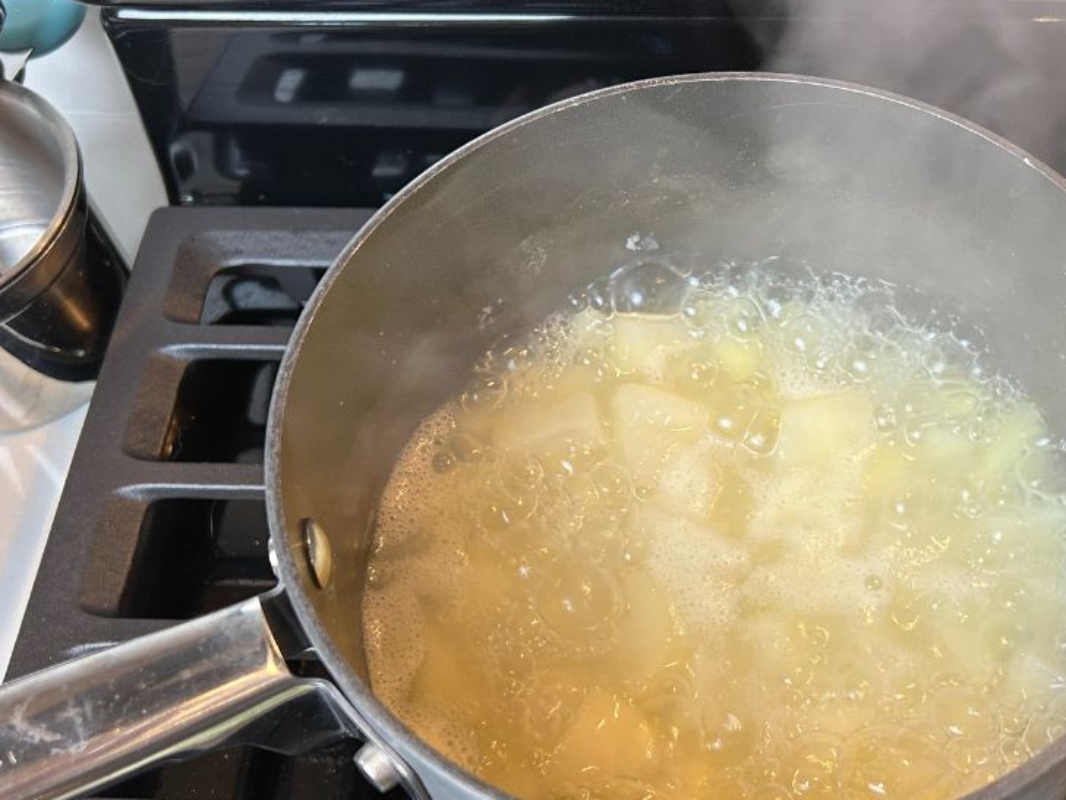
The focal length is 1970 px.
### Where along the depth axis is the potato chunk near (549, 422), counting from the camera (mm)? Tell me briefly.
522 mm.

